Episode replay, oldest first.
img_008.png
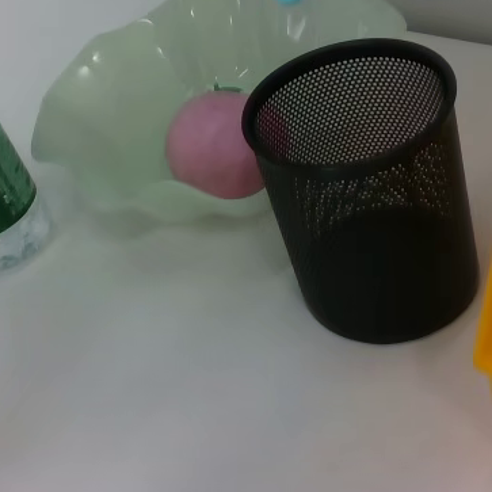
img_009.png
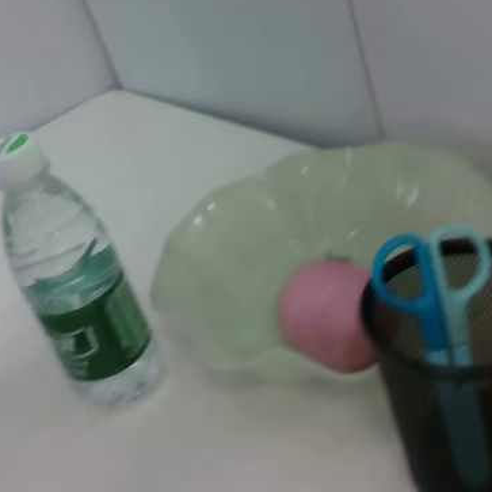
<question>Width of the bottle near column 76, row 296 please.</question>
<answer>6 centimeters</answer>
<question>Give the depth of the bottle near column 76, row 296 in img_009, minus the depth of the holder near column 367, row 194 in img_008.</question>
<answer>16 centimeters</answer>
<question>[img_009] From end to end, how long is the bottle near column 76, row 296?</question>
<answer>18 centimeters</answer>
